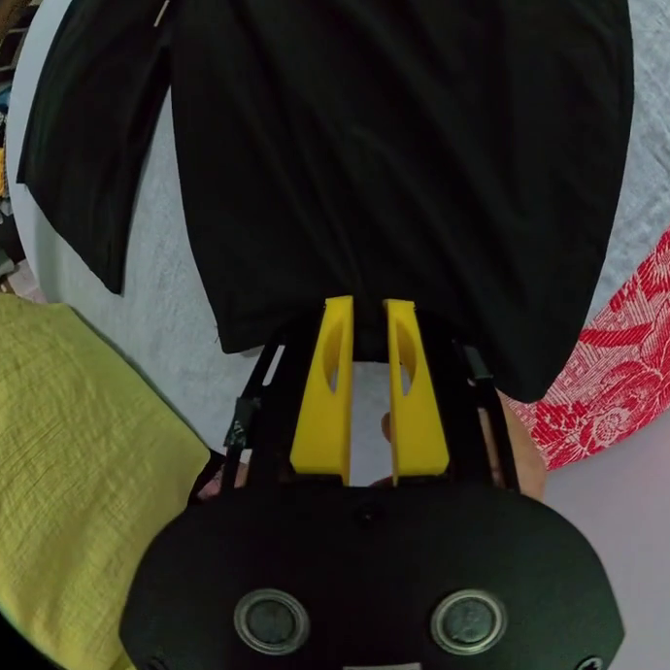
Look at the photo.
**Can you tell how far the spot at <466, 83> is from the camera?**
Its depth is about 13.4 cm.

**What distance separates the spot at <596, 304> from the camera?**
21.3 cm or so.

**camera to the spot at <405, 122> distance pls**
Maybe 16.4 cm.

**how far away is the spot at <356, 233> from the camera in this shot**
About 22.6 cm.

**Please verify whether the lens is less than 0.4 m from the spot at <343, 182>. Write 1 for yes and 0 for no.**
1

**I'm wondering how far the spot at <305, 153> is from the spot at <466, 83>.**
Somewhere around 14.3 cm.

